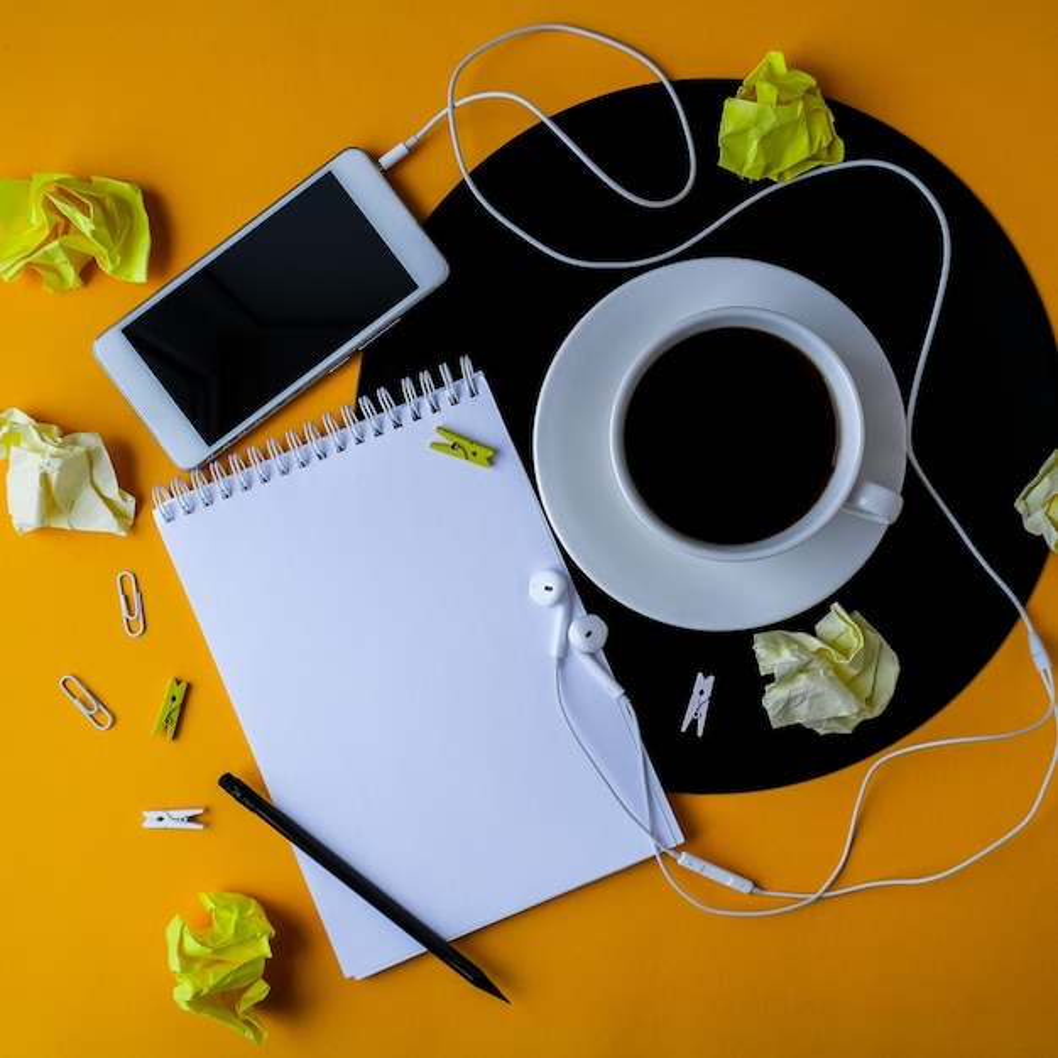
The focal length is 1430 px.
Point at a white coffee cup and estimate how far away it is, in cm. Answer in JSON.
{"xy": [844, 435], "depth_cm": 52.1}
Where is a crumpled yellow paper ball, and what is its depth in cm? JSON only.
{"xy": [827, 673], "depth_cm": 56.2}
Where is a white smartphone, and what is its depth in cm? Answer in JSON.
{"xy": [271, 308], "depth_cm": 58.4}
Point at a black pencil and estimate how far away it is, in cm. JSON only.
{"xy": [357, 884], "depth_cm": 58.6}
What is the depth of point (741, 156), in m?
0.56
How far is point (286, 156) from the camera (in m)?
0.60
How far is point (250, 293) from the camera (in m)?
0.58
